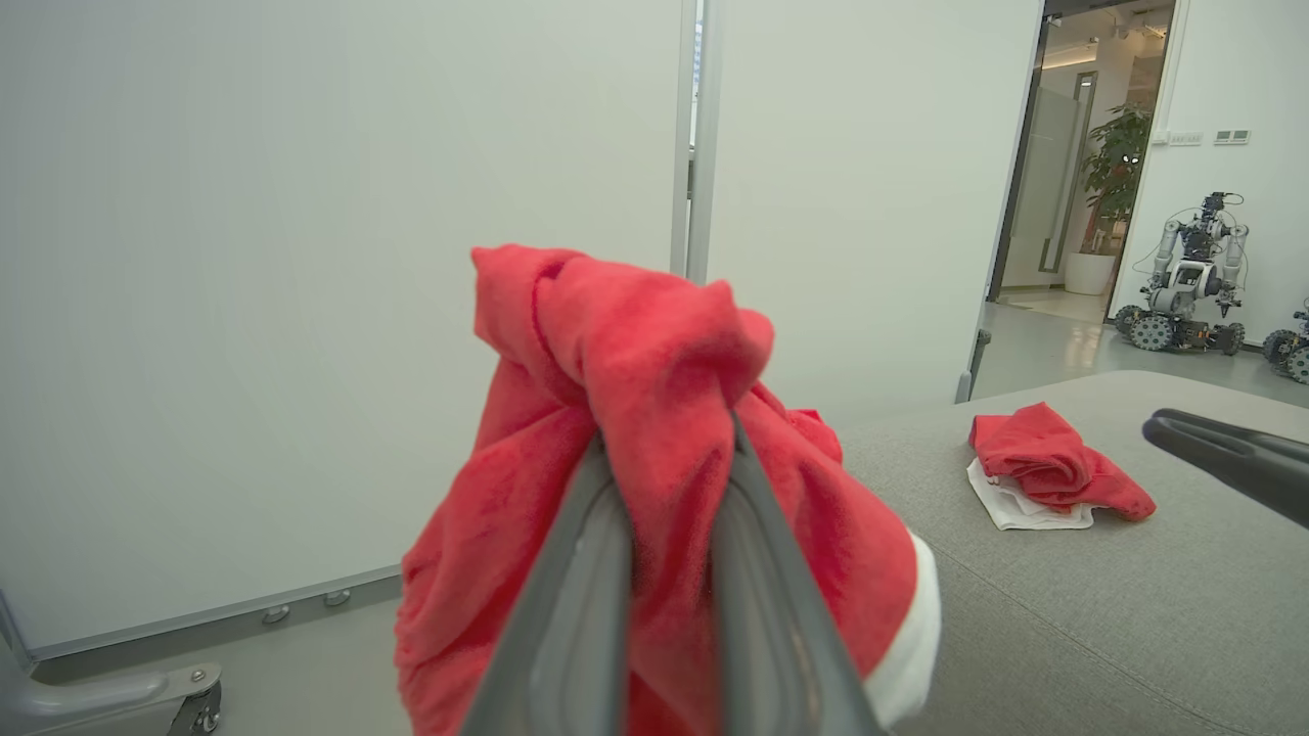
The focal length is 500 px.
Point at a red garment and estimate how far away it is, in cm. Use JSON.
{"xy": [1029, 446], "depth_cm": 50.6}
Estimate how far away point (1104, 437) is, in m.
0.70
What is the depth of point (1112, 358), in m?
2.78
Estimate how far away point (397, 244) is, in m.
0.69
